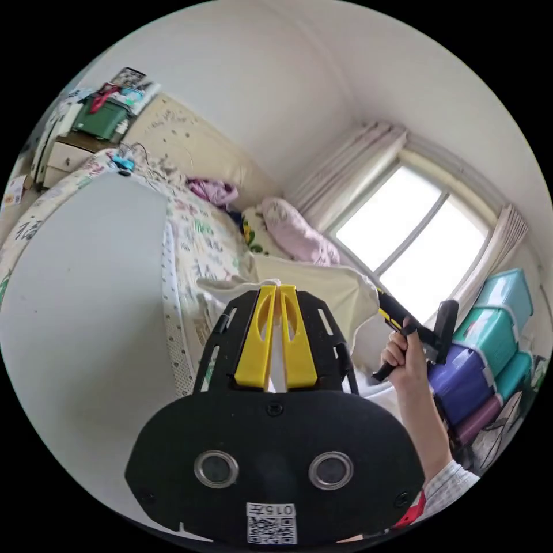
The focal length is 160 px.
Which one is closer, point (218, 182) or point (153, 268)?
point (153, 268)

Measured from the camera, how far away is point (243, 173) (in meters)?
1.656

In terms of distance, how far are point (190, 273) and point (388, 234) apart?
6.476 feet

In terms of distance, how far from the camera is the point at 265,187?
192.9cm

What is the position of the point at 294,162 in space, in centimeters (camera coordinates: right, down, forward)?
(22.7, -164.4, 186.8)

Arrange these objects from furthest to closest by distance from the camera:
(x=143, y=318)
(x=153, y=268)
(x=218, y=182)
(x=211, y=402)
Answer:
(x=218, y=182) → (x=153, y=268) → (x=143, y=318) → (x=211, y=402)

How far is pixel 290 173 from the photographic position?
198.3 cm

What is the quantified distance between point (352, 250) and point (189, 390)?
1.963 m

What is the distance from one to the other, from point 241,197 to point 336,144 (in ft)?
5.180

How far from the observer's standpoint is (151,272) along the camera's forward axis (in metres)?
0.409

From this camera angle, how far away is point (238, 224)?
149.8cm

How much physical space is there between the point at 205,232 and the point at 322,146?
2182 mm

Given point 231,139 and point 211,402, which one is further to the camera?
point 231,139

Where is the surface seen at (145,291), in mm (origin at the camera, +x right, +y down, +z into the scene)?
(-358, 27, 350)

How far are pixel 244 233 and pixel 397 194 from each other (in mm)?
1961

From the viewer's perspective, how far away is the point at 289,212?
132.1 cm

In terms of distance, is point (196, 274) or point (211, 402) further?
point (196, 274)

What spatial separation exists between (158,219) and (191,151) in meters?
1.165

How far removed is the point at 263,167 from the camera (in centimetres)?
176.3

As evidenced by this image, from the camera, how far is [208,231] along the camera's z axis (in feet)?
3.081

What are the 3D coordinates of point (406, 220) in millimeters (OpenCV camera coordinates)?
(1511, -712, 1461)

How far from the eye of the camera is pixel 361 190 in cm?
167.1

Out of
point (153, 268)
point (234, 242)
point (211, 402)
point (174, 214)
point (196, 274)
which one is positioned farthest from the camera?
point (234, 242)
